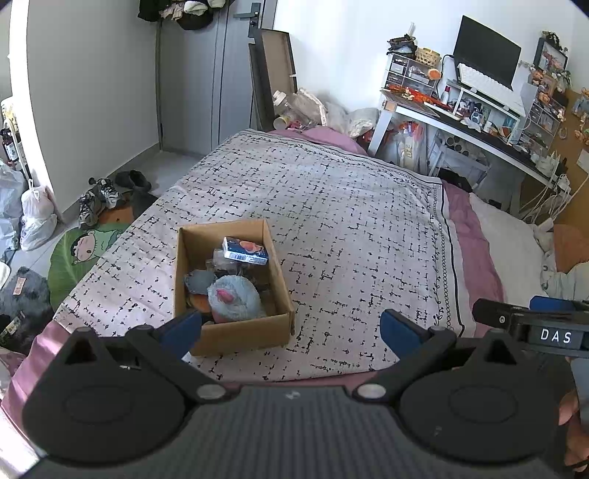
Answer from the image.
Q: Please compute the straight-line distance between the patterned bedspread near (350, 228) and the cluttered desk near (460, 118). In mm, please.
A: 802 mm
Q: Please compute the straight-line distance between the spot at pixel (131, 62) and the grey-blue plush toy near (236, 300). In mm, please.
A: 1610 mm
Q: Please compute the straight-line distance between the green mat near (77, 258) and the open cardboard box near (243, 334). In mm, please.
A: 1106 mm
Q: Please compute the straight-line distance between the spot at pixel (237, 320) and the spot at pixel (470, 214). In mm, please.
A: 759 mm
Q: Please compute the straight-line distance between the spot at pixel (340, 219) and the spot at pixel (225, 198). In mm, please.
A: 283 mm
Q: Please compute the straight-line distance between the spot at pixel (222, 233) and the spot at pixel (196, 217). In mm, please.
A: 168 mm
